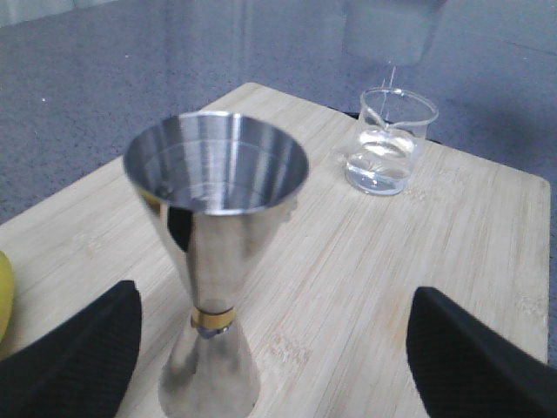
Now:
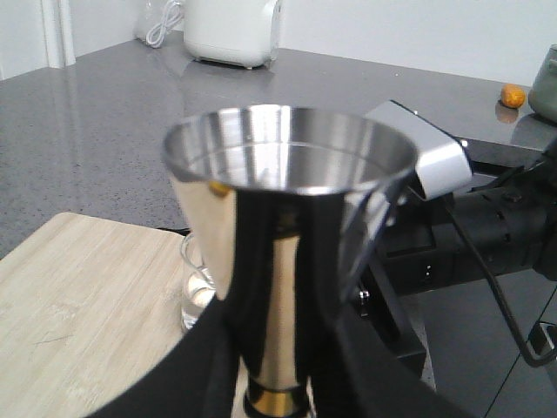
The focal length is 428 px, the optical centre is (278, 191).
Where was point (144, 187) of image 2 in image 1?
[313, 78]
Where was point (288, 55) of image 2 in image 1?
out of view
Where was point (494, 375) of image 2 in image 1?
out of view
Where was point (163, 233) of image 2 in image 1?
[331, 111]
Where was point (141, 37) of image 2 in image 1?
out of view
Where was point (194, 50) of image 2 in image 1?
out of view
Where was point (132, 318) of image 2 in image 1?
hidden
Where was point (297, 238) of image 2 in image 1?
moved
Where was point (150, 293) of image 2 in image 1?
[320, 150]
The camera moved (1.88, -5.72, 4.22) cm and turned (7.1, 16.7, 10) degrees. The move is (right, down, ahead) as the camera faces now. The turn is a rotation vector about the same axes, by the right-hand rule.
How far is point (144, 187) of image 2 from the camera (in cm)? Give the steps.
Match in image 1: (313, 78)
Lens distortion: small
With the camera's turn undone = (313, 78) rotated by (-7.1, -16.7, -10) degrees = (172, 138)
Parallax in y = 138 − 187 = -49 px
Pixels from centre = 138 − 191 = -53 px
Depth = (focal length × move down − pixels from centre × move ahead) / parallax = (428 × (-5.72) − (-53) × 4.22) / (-49) = (-2448.16 − (-223.66)) / (-49) = -2224.5 / (-49) = 45.4 cm
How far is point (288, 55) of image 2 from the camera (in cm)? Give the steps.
Match in image 1: out of view, so can't triangulate
Depth ≈ 119.1 cm
